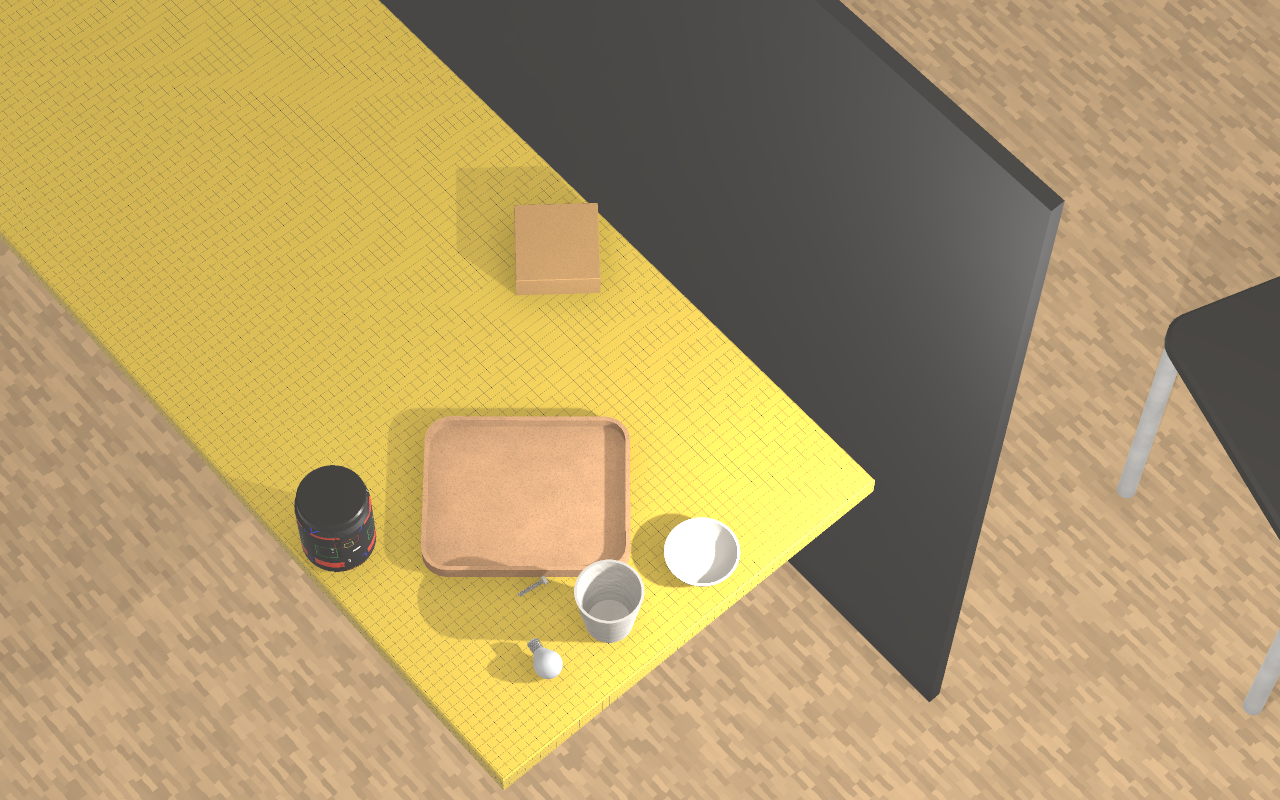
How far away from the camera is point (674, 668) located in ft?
13.78

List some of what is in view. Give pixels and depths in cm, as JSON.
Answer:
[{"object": "bulb", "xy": [545, 660], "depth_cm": 314.6}, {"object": "cup", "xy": [609, 599], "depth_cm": 321.1}]

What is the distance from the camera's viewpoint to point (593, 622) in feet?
10.27

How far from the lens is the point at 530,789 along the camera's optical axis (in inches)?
161.70

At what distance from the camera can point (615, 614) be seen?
3.20 meters

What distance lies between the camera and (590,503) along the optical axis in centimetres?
327.0

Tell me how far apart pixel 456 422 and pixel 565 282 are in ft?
0.71

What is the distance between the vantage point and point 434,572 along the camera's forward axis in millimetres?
3227

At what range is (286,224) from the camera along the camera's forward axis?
3.45m

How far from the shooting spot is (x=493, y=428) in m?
3.31

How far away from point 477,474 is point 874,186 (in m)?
0.56

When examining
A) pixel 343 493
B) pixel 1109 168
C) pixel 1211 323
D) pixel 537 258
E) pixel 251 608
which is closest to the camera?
pixel 343 493

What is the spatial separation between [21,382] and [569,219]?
4.357ft

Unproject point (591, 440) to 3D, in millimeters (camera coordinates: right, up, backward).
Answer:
(-55, -46, -3309)

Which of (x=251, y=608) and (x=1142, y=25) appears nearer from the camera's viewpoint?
(x=251, y=608)

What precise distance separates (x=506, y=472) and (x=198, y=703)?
1.06 metres

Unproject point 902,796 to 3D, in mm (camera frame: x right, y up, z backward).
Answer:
(370, -559, -4108)

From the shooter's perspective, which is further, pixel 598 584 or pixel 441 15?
pixel 441 15
